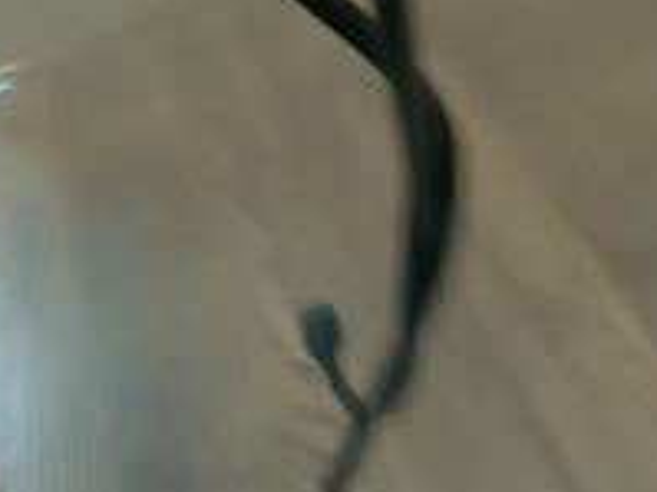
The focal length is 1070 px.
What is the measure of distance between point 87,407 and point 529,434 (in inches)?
10.20

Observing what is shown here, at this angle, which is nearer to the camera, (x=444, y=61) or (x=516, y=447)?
(x=516, y=447)

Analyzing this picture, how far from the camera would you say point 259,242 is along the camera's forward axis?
2.237 feet

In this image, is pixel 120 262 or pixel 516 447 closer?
pixel 516 447

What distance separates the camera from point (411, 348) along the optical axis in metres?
0.571

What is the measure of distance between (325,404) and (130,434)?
11.4 centimetres

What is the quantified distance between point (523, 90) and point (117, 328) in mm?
306

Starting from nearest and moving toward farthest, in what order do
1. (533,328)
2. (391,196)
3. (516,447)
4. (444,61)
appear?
1. (516,447)
2. (533,328)
3. (391,196)
4. (444,61)

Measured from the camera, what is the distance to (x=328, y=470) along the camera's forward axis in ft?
1.757

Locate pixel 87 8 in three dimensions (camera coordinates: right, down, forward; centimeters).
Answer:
(-20.9, -20.6, 93.0)

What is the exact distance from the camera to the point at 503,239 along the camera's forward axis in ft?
2.023

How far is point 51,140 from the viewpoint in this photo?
851 millimetres

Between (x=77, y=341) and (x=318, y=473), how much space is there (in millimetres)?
207

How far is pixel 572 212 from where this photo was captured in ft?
2.020

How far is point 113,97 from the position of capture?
86.7 cm

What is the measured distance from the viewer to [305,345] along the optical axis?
0.604 metres

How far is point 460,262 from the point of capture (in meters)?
0.613

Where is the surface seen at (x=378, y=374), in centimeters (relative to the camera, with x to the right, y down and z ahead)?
(2.6, 6.9, 57.2)

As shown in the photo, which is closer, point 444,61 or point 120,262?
point 120,262

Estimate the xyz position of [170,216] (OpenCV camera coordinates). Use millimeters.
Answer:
(-108, -20, 729)

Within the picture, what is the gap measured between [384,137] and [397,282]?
14.1 cm

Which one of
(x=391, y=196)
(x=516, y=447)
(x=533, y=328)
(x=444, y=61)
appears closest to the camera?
(x=516, y=447)

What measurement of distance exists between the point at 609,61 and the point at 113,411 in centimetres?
38.8
